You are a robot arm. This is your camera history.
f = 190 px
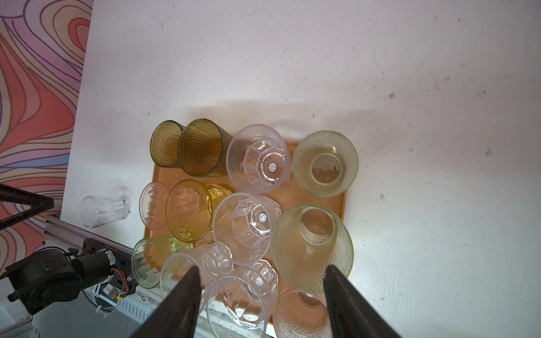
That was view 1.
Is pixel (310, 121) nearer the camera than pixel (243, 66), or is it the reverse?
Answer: Closer: pixel (310, 121)
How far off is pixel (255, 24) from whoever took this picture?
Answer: The depth is 36.1 cm.
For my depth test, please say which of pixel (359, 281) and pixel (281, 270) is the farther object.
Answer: Probably pixel (359, 281).
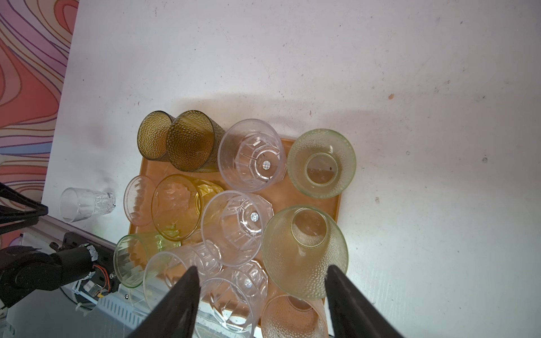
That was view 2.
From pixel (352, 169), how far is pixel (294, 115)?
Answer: My estimate is 14.1 cm.
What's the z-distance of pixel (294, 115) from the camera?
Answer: I'd say 30.7 cm.
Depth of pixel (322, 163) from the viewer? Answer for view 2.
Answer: 28.0 cm or so.
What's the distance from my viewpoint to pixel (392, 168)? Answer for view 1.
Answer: 26.3 cm or so.
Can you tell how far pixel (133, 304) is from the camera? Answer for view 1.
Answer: 41.1 cm.
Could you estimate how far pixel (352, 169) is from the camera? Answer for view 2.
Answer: Somewhere near 19.9 cm.
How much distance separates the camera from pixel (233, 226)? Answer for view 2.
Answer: Its depth is about 29.5 cm.
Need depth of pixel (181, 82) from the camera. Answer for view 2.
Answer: Approximately 38.9 cm.
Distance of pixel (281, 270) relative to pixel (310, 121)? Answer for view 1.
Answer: roughly 21.5 cm
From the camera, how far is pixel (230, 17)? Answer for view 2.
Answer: It's about 36.3 cm away.
